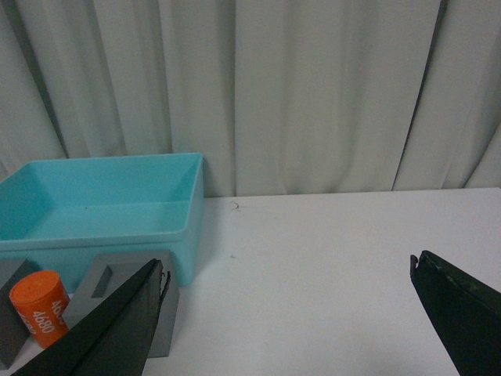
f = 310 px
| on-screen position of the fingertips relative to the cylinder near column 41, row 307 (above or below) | above |
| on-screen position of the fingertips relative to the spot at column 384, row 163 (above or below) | below |
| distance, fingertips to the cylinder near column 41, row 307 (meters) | 0.33 |
